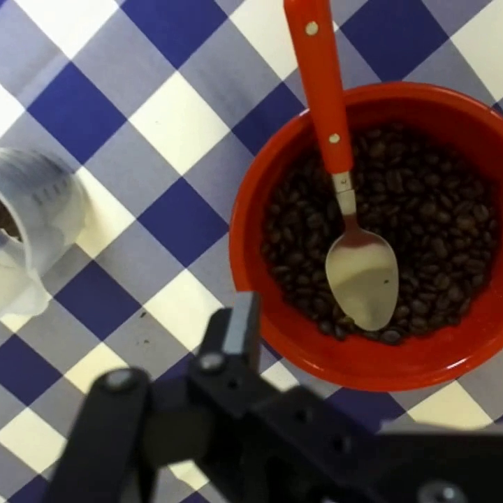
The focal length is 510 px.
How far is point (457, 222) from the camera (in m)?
0.285
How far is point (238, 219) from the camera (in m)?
0.253
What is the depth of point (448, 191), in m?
0.284
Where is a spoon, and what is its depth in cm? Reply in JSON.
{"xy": [361, 260], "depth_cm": 29.8}
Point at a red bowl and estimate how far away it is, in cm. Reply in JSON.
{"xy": [367, 365], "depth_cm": 28.8}
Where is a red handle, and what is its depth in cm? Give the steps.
Position in the image: (333, 121)
Opposite edges: (304, 88), (340, 81)
Size in the image = √((340 - 304)² + (88 - 81)²) = 37 px
True size ≈ 1.5 cm
Distance from the camera = focal length · true size / size in the image = 510 · 1.5 / 37 = 20.7 cm
